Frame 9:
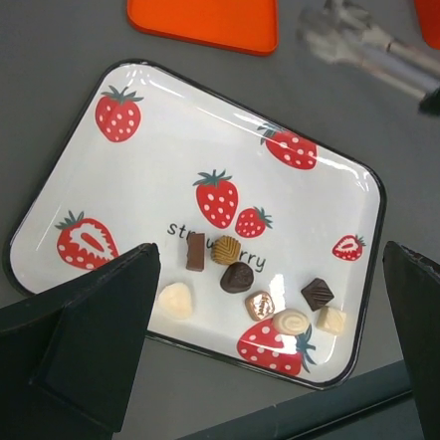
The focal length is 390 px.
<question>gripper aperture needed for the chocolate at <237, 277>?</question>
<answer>3.1cm</answer>
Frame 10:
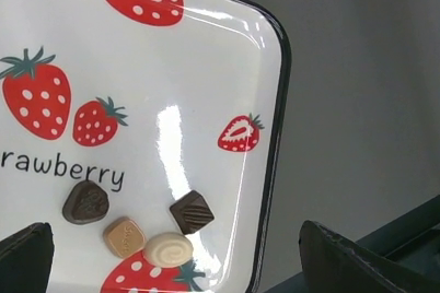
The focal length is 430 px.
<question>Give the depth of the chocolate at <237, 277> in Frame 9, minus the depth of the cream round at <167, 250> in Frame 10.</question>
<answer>6.4cm</answer>
